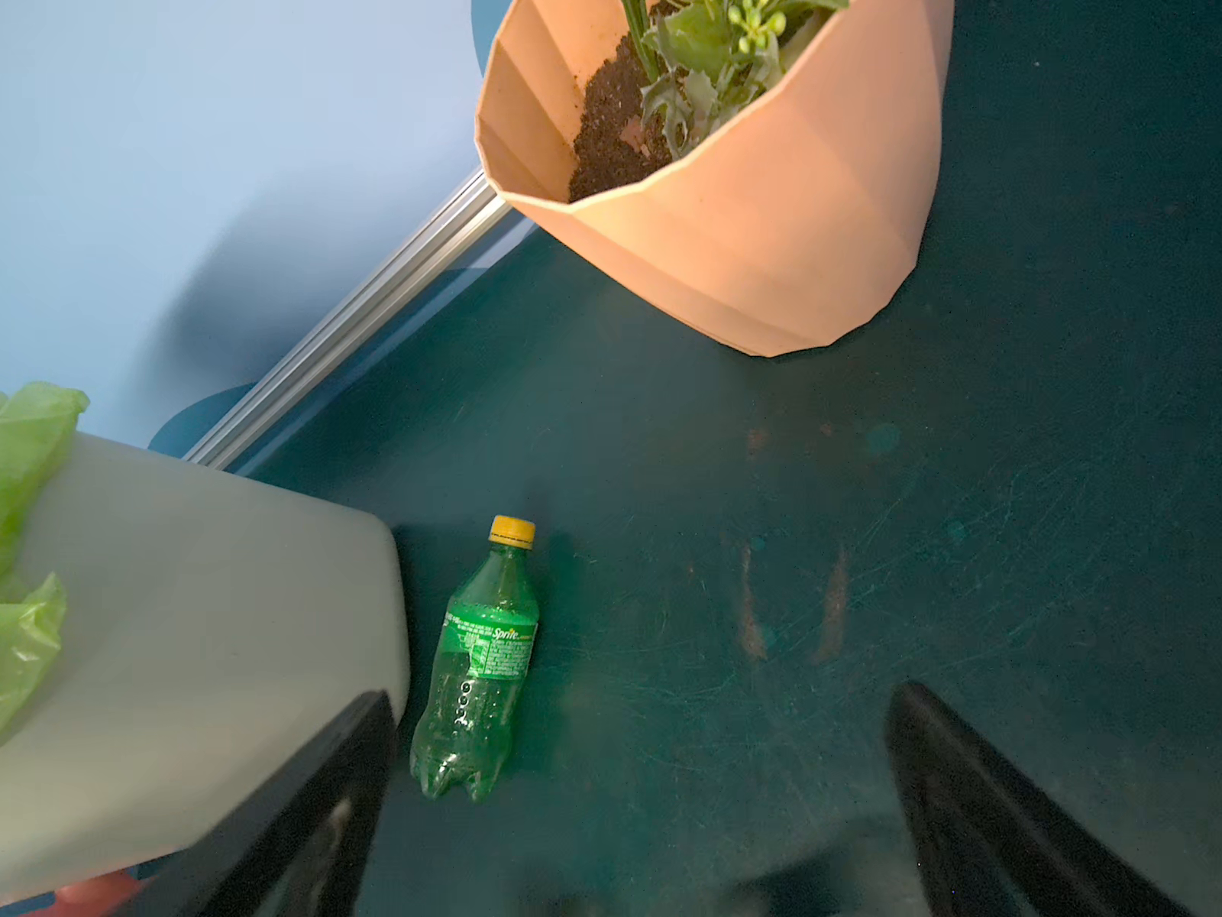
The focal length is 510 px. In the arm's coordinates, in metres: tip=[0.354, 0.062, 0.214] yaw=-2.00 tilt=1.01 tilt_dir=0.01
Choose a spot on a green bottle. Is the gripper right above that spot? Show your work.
Green bottle: at (479, 667)
Where the gripper would land: (853, 677)
Error right in the picture ≈ -0.209 m
Error up in the picture ≈ 0.005 m
Picture right, in the arm's axes = (cos(yaw), sin(yaw)) = (cos(-2.00), sin(-2.00)) = (-0.416, -0.909)
Picture up, in the arm's axes = (-sin(yaw), cos(yaw)) = (0.909, -0.416)
Move = error right * picture right + error up * picture up = -0.209 * (-0.416, -0.909) + 0.005 * (0.909, -0.416) = (0.091, 0.188) m
Goal = tip + move = (0.354, 0.062) + (0.091, 0.188) = (0.445, 0.250) m
Length of the move = sqrt(0.091^2 + 0.188^2) = 0.209 m
Lined up (within 0.02 m)? 0.209 >= 0.02, so no
